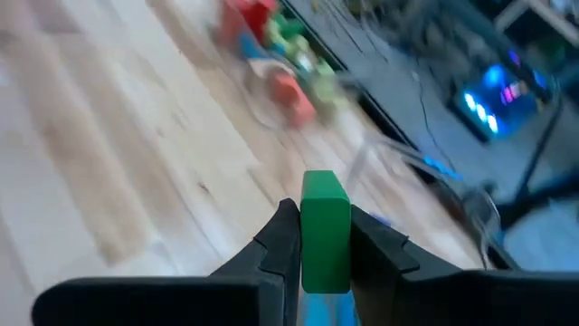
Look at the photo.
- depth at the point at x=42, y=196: 23.8 cm.
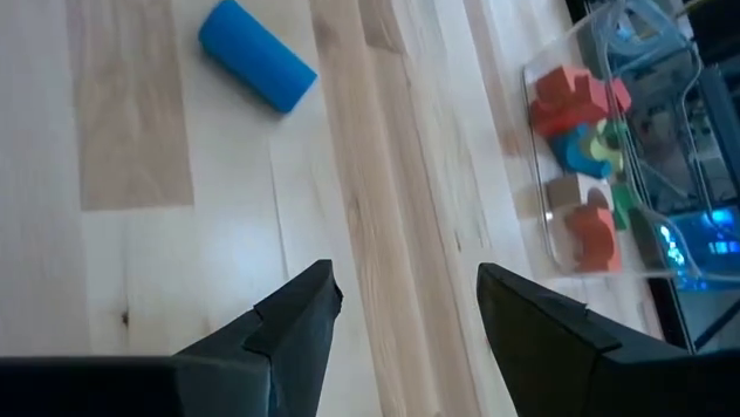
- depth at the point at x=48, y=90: 16.9 cm.
